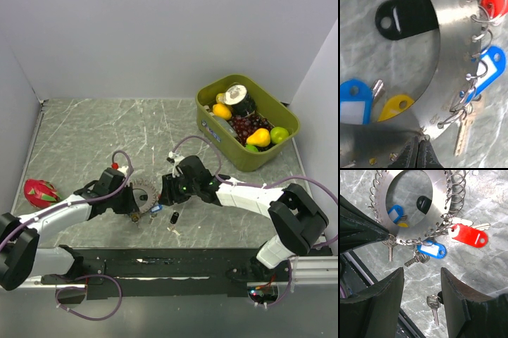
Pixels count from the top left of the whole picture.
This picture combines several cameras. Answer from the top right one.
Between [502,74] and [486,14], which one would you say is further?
[502,74]

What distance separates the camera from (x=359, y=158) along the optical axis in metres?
0.156

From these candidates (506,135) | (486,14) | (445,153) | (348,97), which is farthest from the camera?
(506,135)

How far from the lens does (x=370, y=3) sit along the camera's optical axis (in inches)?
5.88

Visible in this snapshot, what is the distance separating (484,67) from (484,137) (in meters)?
0.058

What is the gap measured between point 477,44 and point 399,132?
72 mm

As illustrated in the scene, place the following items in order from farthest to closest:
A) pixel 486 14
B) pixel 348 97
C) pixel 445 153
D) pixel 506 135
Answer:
pixel 506 135, pixel 445 153, pixel 486 14, pixel 348 97

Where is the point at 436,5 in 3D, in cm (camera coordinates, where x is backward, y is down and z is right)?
(-15.9, -4.4, 0.7)

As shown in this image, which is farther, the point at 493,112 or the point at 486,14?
the point at 493,112

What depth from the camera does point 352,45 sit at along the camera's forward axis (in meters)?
0.151

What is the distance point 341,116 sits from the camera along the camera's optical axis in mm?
150

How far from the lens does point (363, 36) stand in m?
0.152

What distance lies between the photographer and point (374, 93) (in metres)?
0.161

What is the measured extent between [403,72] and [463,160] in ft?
0.290

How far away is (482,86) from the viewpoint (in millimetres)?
188

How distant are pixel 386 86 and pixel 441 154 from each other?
6.8 cm

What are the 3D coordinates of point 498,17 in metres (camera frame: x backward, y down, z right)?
(-0.183, -0.044, 0.049)

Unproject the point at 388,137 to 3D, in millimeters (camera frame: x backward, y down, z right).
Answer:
(-160, 32, -21)

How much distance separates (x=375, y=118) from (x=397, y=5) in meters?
0.066

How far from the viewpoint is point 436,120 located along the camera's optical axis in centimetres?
17.1

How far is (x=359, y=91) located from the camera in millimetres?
155

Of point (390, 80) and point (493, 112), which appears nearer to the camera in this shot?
point (390, 80)
